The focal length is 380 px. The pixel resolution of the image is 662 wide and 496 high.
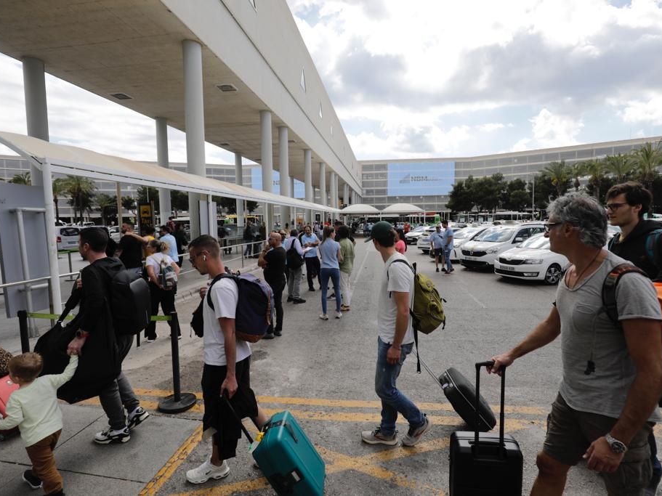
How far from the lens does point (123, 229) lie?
329 inches

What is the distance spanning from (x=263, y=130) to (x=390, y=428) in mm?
18012

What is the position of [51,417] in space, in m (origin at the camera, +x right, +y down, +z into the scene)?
(-1.94, 1.18, 2.67)

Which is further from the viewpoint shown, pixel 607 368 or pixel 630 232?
pixel 630 232

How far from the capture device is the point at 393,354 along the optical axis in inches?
115

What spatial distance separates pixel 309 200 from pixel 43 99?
21.8 meters

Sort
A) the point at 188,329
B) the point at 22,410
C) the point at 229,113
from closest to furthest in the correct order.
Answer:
the point at 22,410 → the point at 188,329 → the point at 229,113

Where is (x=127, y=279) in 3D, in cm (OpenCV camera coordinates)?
(-173, 27, 326)

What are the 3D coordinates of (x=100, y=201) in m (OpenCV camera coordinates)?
(-41.91, -8.47, 69.74)

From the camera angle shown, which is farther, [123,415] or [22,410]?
[123,415]

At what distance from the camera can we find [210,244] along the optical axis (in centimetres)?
284

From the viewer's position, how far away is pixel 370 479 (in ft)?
9.24

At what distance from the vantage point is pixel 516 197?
70598 millimetres

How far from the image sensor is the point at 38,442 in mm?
2568

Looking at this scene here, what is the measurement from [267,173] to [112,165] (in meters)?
14.3

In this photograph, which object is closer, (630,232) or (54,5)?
(630,232)

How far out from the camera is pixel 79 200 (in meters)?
57.4

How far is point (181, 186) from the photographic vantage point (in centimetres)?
847

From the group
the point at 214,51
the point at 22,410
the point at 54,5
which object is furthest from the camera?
the point at 214,51

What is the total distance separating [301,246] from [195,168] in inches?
220

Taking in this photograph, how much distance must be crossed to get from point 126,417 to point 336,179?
51.2m

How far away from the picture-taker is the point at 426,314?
3066mm

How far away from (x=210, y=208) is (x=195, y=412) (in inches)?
372
